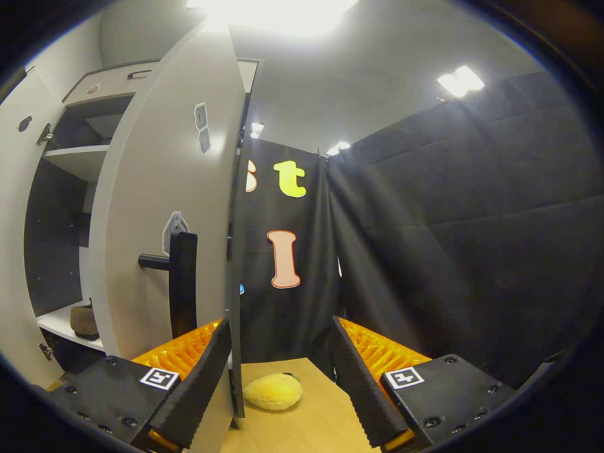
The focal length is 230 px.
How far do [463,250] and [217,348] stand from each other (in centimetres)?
81.1

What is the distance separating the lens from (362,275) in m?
1.04

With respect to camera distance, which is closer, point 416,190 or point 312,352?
point 416,190

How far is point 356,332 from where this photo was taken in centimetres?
12.2

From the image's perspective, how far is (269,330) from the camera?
1005 mm

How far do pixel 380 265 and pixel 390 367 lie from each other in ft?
3.08

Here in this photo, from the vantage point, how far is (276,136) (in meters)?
1.42

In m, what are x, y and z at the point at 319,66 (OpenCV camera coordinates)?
(0.178, -1.367, 1.239)

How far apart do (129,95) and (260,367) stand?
1.27 m

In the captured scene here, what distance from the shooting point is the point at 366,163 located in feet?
3.70

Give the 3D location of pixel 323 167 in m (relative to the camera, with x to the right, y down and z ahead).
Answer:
(0.156, -0.457, 1.450)

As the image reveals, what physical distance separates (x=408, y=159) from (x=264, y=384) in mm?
1168

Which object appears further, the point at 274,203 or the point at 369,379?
the point at 274,203

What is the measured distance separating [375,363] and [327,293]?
1.15 metres

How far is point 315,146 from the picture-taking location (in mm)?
1553

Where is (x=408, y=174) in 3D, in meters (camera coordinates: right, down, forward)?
(0.482, -0.262, 0.885)

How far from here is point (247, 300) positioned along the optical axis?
983mm

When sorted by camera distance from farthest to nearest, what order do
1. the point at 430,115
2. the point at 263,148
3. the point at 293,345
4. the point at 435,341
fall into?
the point at 263,148, the point at 293,345, the point at 430,115, the point at 435,341

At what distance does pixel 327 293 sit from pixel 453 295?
706 mm

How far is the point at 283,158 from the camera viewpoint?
133.0 centimetres

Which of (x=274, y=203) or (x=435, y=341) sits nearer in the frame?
(x=435, y=341)

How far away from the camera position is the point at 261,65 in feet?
1.23

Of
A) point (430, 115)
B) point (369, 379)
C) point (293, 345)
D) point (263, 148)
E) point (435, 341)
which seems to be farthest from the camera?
point (263, 148)
